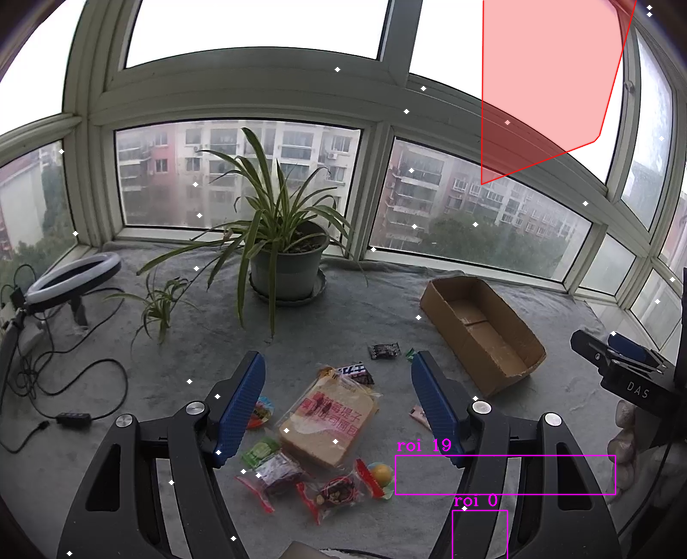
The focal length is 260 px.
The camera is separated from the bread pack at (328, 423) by 0.271 m.
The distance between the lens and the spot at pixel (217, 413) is 0.070 m.
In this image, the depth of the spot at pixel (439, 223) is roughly 0.632 m.
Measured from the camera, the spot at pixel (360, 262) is 0.621 m away.
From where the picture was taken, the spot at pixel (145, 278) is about 0.453 m away.
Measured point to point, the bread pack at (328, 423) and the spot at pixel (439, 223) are 0.552 m apart.
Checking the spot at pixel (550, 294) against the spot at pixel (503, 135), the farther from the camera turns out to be the spot at pixel (550, 294).
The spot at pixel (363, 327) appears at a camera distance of 0.465 m.
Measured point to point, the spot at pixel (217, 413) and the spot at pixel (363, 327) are 0.404 m apart.
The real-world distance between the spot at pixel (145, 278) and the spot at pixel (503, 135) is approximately 0.832 m.
